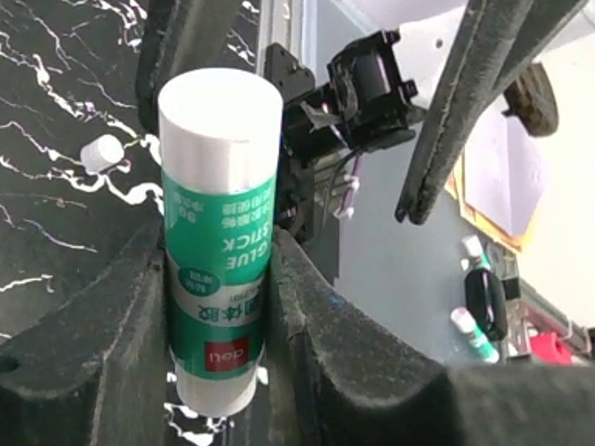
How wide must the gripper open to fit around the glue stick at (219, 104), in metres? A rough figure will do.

0.02

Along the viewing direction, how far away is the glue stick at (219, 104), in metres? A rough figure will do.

0.10

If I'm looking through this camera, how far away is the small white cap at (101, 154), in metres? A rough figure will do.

0.44

